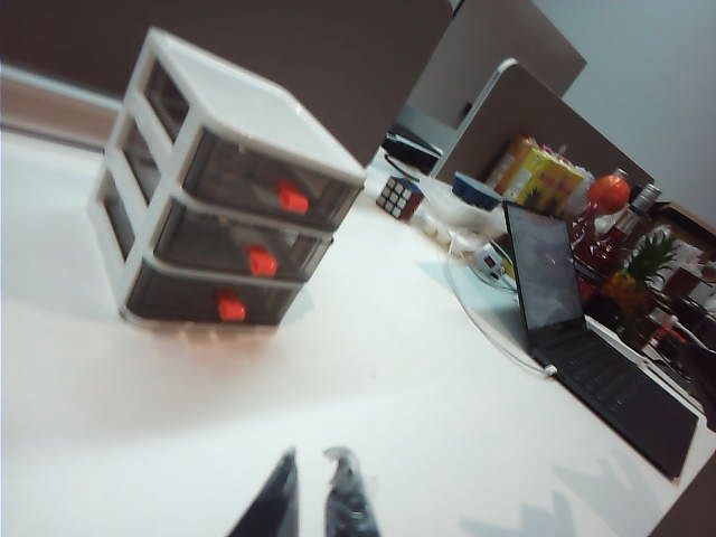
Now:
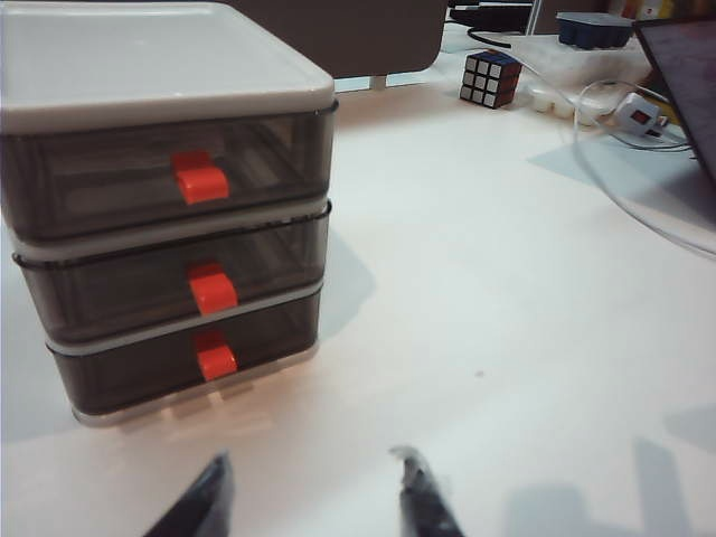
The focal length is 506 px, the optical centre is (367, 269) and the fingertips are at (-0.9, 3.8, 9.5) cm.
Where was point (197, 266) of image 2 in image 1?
[253, 244]
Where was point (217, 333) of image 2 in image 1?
[233, 293]
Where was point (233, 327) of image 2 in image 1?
[243, 293]
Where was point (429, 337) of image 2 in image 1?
[345, 345]
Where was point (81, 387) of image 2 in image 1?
[140, 295]
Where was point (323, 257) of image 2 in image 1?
[313, 269]
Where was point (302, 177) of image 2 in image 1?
[324, 216]
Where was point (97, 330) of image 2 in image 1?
[183, 260]
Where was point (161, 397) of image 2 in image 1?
[185, 322]
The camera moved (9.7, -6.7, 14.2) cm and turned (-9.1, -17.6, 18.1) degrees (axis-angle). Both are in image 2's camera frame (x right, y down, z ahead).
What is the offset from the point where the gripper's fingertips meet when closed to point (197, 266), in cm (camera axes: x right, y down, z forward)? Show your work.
Same point in image 1: (253, 244)
Lens distortion: small
Without the rotation = (253, 244) rotated by (9.1, 17.6, -18.1) degrees = (393, 177)
Disparity in x = 393 − 197 = 196 px
Pixels from centre = 393 − 367 = 26 px
Depth = (focal length × move right − pixels from centre × move ahead) / disparity = (506 × 9.7 − 26 × 14.2) / 196 = (4908.2 − 369.2) / 196 = 4539 / 196 = 23.2 cm
Right of the camera = (x − centre x) × depth / focal length = (197 − 367) × 23.2 / 506 = -7.8 cm
Down from the camera = (y − centre y) × depth / focal length = (266 − 269) × 23.2 / 506 = -0.1 cm
From the fingertips = (right, down, depth) − fingertips = (-7.8, -0.1, 23.2) − (-0.9, 3.8, 9.5) = (-6.9, -3.9, 13.7) cm
Is that point where the fingertips would close? no
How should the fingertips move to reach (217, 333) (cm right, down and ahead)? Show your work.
Same point in image 1: (233, 293)
Lens distortion: small
Without the rotation = (233, 293) rotated by (9.1, 17.6, -18.1) degrees = (390, 229)
Disparity in x = 390 − 217 = 173 px
Pixels from centre = 390 − 367 = 23 px
Depth = (focal length × move right − pixels from centre × move ahead) / disparity = (506 × 9.7 − 23 × 14.2) / 173 = (4908.2 − 326.6) / 173 = 4581.6 / 173 = 26.5 cm
Right of the camera = (x − centre x) × depth / focal length = (217 − 367) × 26.5 / 506 = -7.9 cm
Down from the camera = (y − centre y) × depth / focal length = (333 − 269) × 26.5 / 506 = 3.4 cm
From the fingertips = (right, down, depth) − fingertips = (-7.9, 3.4, 26.5) − (-0.9, 3.8, 9.5) = (-7.0, -0.4, 17.0) cm
Is that point where the fingertips would close? no
